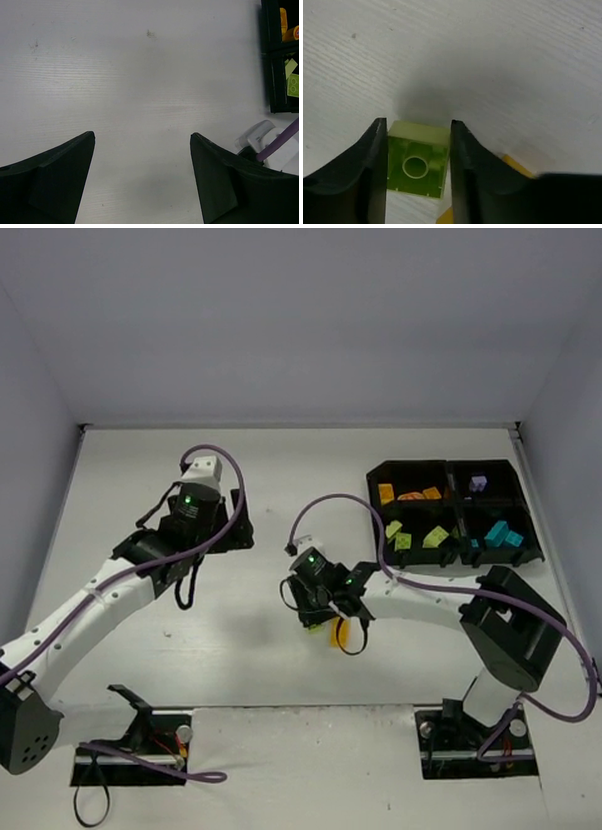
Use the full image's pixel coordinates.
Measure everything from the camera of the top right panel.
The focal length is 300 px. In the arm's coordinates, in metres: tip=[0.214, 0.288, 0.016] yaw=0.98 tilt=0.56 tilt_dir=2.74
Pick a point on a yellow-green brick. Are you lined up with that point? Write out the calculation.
Yellow-green brick: at (417, 165)
Spot straight below the gripper: (420, 126)
Offset right in the image ≈ 0.000 m
Offset up in the image ≈ -0.014 m
Image right, in the arm's axes = (cos(yaw), sin(yaw)) = (cos(0.98), sin(0.98)) = (0.557, 0.830)
Image up, in the arm's axes = (-sin(yaw), cos(yaw)) = (-0.830, 0.557)
Move = offset right · image right + offset up · image up = 0.000 · (0.557, 0.830) + (-0.014) · (-0.830, 0.557) = (0.012, -0.008) m
New position = tip + move = (0.214, 0.288) + (0.012, -0.008) = (0.226, 0.280) m
Distance to move = √(0.012² + (-0.008)²) = 0.014 m
Lined up (within 0.02 m)? 0.014 < 0.02, so yes
